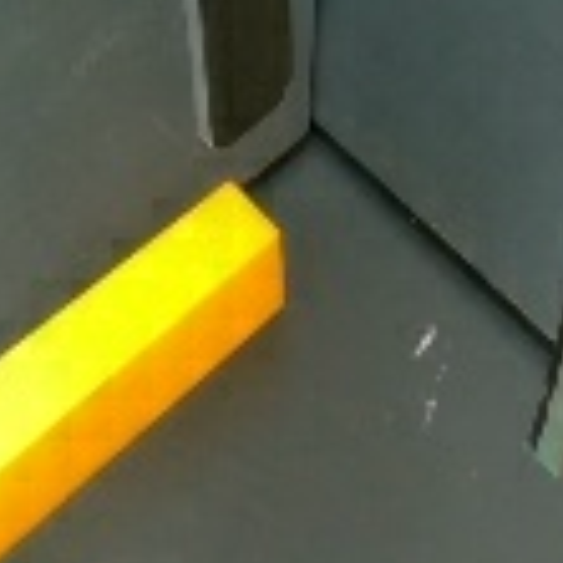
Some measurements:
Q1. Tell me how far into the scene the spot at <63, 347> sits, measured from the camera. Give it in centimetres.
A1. Roughly 33.6 centimetres from the viewpoint.

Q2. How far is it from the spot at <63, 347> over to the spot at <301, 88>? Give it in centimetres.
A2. That's roughly 17.9 centimetres.

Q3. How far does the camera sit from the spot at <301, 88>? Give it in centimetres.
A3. 44.5 centimetres, roughly.

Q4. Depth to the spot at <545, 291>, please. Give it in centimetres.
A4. 36.9 centimetres from the camera.

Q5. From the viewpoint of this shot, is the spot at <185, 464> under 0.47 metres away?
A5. yes

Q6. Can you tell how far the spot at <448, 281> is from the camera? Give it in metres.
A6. 0.397 metres, roughly.

